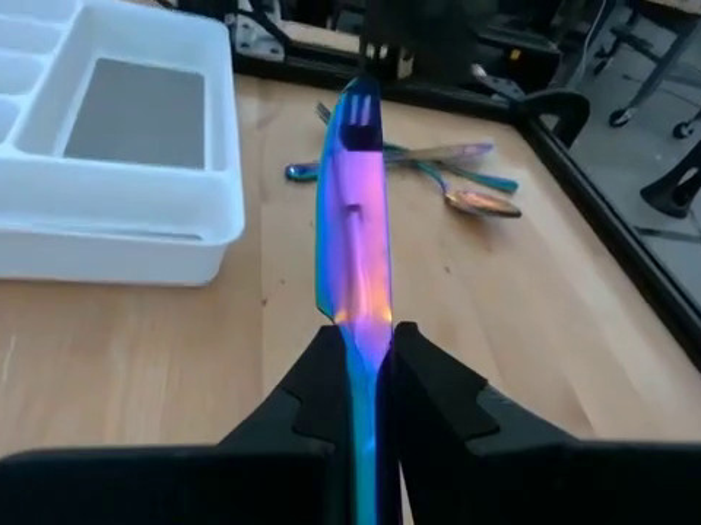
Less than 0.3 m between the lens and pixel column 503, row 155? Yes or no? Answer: no
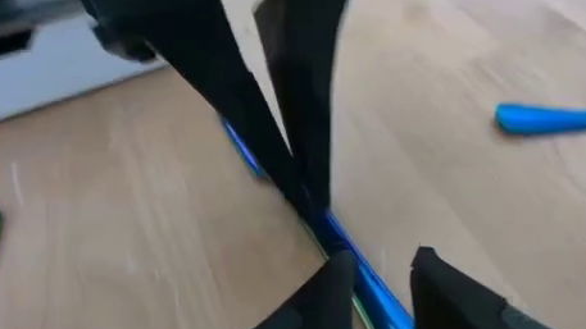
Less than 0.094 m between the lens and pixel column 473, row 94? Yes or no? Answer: no
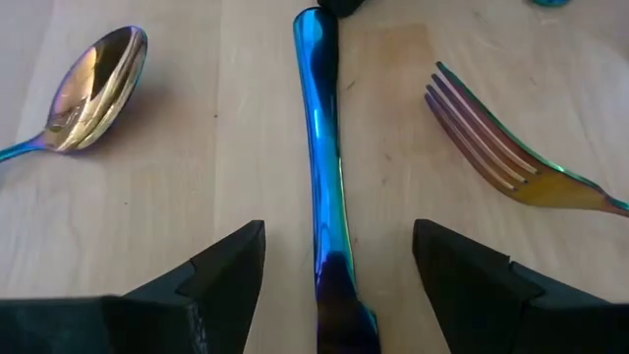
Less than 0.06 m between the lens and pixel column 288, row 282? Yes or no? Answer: no
